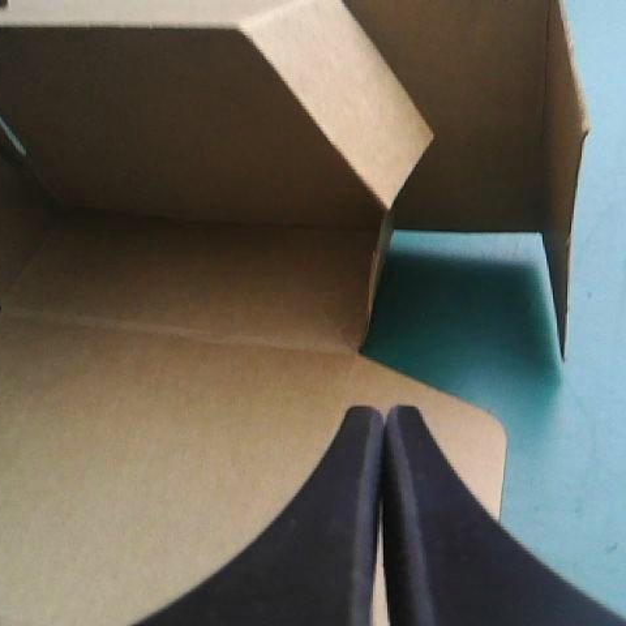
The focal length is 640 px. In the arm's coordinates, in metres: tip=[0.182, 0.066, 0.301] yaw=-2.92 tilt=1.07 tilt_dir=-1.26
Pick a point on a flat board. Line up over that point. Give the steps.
Flat board: at (157, 432)
Where the gripper would land: below the picture
Error right in the picture ≈ -0.166 m
Error up in the picture ≈ 0.128 m
Picture right, in the arm's axes = (cos(yaw), sin(yaw)) = (cos(-2.92), sin(-2.92)) = (-0.976, -0.220)
Picture up, in the arm's axes = (-sin(yaw), cos(yaw)) = (0.220, -0.976)
Move = error right × picture right + error up × picture up = -0.166 × (-0.976, -0.220) + 0.128 × (0.220, -0.976) = (0.190, -0.088) m
Goal = tip + move = (0.182, 0.066) + (0.190, -0.088) = (0.372, -0.022) m
Distance to move = √(0.190² + (-0.088)²) = 0.209 m
Lined up before the move (within 0.02 m)? 0.209 ≥ 0.02, so no
